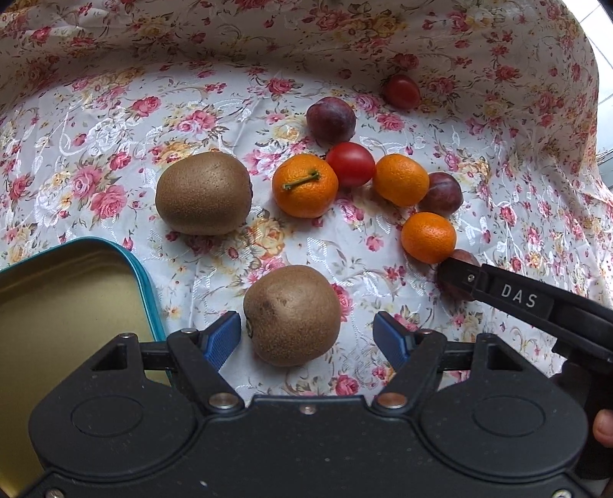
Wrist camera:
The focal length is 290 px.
If the two vertical halves of the frame changed places, would the part of the tin tray @ x=81, y=293 be found to the left of the centre line?
Answer:
no
Suppose the arm on whichever side of the frame is closer handles the tin tray @ x=81, y=293. Is that the right-side arm?
Answer:
no
